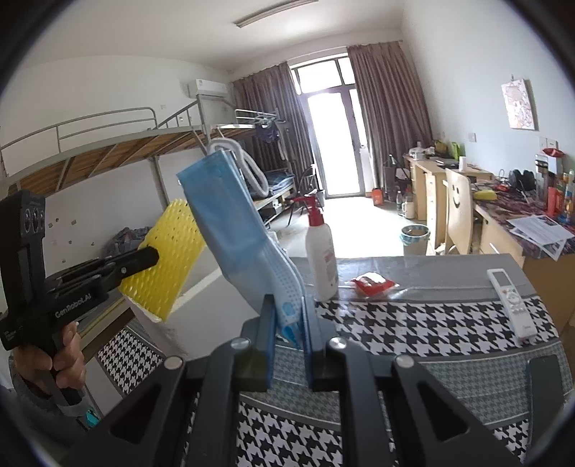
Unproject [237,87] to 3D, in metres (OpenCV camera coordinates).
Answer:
(-1.006, -3.100, 3.459)

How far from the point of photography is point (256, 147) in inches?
153.75

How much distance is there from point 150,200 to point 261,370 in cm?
283.4

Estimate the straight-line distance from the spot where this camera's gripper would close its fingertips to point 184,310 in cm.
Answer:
13.8

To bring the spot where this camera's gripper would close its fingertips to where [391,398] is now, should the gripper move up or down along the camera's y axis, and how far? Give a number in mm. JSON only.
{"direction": "down", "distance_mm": 20}

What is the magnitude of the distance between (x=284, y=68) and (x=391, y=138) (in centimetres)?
224.7

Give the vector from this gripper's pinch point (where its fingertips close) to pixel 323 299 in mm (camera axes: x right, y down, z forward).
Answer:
(67, 68, 278)

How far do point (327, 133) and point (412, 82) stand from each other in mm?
1818

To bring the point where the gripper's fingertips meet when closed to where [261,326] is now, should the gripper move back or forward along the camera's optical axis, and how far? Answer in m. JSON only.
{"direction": "back", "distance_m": 0.038}

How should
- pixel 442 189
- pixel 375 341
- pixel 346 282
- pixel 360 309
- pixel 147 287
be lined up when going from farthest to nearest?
pixel 442 189 → pixel 346 282 → pixel 360 309 → pixel 375 341 → pixel 147 287

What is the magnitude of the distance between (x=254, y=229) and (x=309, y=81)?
4285mm

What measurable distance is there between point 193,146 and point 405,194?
9.869ft

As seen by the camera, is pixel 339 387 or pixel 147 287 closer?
pixel 339 387

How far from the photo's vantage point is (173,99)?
7.911ft

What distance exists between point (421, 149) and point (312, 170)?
155.3 cm

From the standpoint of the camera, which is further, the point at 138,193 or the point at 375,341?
the point at 138,193

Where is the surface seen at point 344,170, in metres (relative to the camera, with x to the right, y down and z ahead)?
(1.022, -1.327, 3.727)

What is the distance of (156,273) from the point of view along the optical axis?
0.176 meters

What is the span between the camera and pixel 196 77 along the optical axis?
270.6cm

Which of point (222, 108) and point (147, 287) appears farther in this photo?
point (222, 108)

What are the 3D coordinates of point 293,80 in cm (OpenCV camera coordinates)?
(8.9, -289.2, 310.5)

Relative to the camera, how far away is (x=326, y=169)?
3829 millimetres

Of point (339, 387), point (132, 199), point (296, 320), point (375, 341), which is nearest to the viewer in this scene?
point (339, 387)

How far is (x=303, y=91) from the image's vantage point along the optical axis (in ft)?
10.891

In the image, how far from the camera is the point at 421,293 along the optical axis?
35.1 cm

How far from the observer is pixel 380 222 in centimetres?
258.5

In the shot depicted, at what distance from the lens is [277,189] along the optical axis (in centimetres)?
334.1
